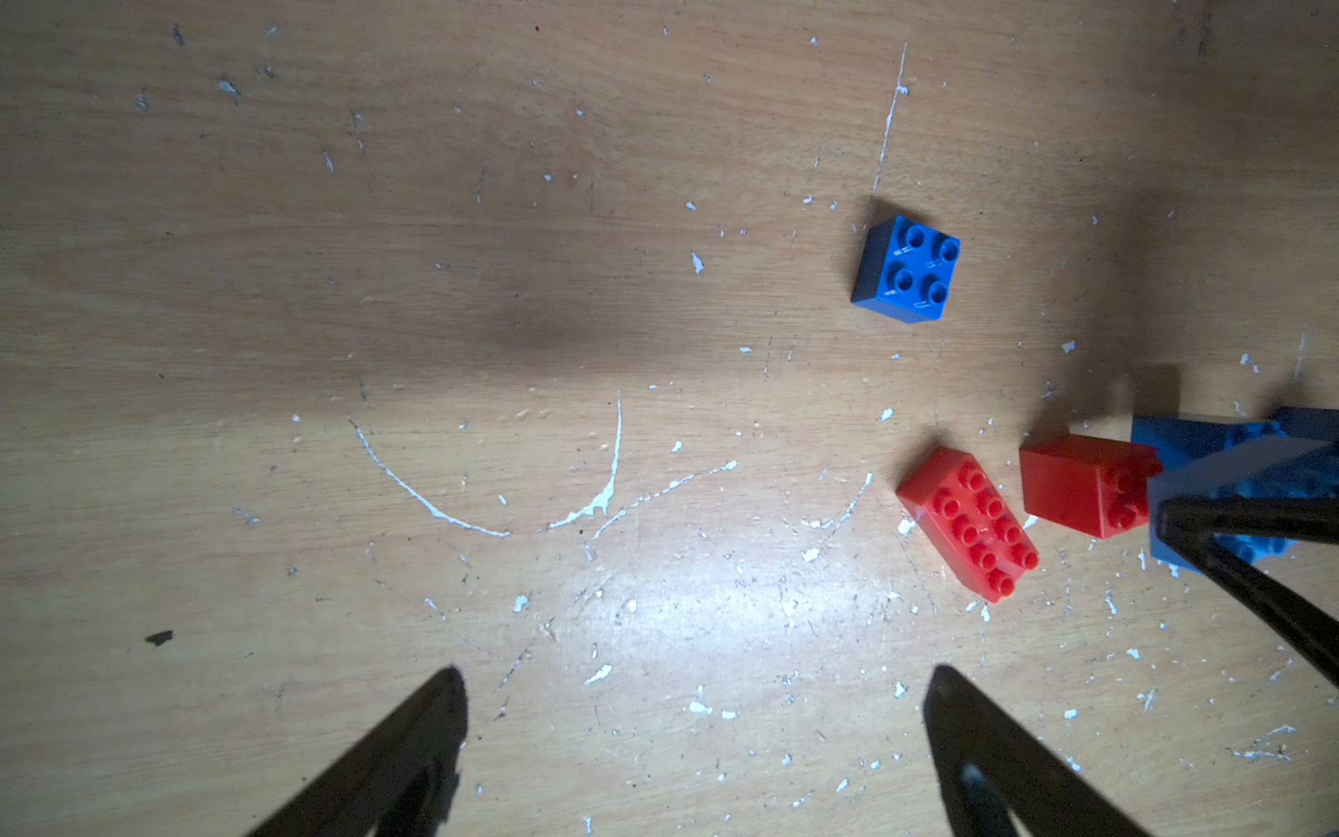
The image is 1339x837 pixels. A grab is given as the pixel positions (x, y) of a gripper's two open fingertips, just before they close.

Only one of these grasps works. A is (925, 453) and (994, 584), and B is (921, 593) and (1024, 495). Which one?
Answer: A

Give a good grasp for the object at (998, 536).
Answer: [[928, 437], [979, 605]]

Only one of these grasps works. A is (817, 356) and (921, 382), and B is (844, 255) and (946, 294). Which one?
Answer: B

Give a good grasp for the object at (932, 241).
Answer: [[879, 364], [917, 181]]

